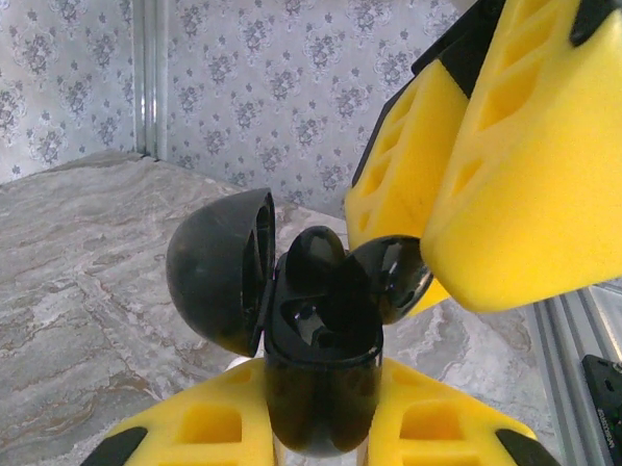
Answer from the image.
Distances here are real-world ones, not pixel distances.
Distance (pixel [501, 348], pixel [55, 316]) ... 453 mm.
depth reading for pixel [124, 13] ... 653 mm.
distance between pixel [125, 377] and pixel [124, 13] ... 595 mm.
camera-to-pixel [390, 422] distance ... 67 mm.
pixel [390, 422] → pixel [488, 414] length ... 17 mm.
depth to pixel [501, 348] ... 449 mm.
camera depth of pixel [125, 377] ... 329 mm.
